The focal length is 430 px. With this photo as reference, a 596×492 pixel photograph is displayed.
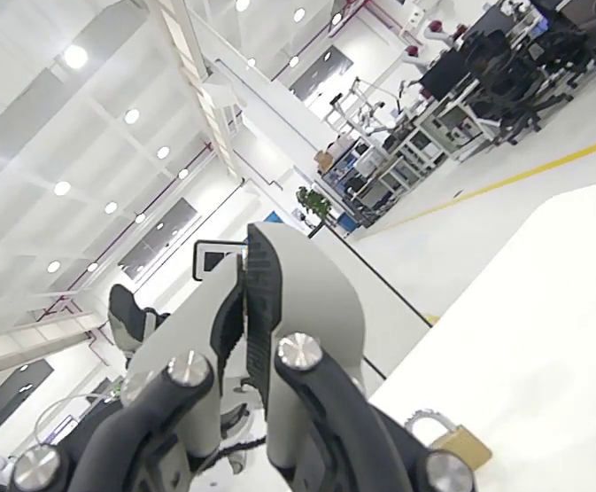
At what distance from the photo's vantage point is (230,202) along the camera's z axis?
20.490 ft

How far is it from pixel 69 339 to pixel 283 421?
20.775 feet

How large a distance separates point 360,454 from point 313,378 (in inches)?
0.72

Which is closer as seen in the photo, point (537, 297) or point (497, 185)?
point (537, 297)

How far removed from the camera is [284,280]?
4.19 inches

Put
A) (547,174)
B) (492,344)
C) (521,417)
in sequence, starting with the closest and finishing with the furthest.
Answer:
(521,417) < (492,344) < (547,174)

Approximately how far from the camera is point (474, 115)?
4378 millimetres

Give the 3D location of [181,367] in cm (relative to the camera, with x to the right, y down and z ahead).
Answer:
(-2.3, 2.4, 8.4)

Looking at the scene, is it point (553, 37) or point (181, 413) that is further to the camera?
point (553, 37)

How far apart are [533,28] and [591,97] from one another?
3.986 ft

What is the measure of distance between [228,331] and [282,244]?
27mm

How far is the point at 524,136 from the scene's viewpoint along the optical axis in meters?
4.138

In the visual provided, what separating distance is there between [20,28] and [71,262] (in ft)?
12.239

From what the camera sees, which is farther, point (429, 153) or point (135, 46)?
point (429, 153)

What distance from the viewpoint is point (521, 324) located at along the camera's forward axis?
0.459m

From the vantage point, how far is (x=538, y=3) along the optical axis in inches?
148.30

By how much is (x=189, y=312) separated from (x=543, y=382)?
354 mm

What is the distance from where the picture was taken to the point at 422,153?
568.8cm

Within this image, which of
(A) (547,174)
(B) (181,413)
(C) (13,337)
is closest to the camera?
(B) (181,413)

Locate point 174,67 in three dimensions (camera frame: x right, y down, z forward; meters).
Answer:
(-1.389, -2.101, 4.765)

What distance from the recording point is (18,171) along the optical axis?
148.35 inches

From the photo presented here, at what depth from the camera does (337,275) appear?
0.110 metres

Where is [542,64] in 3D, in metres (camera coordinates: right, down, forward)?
(2.274, -1.699, 4.254)
